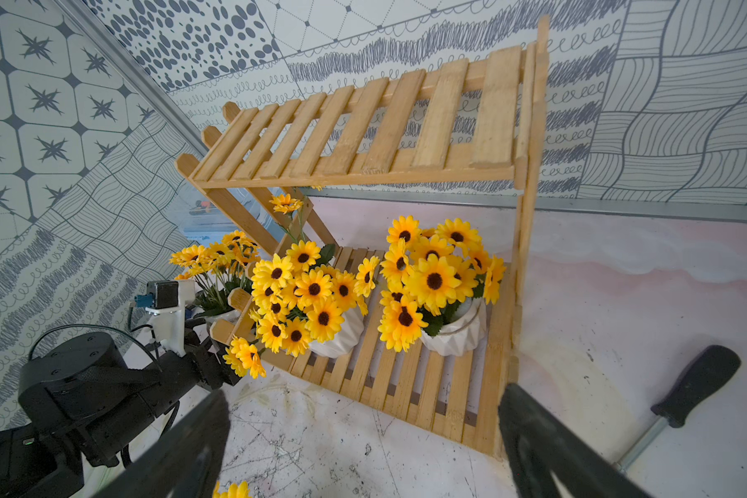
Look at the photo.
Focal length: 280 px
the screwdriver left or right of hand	right
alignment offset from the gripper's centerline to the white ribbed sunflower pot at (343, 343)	24 mm left; 185 mm down
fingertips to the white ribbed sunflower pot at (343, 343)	281 mm
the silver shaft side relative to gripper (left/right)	right
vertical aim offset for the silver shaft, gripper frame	170 mm down
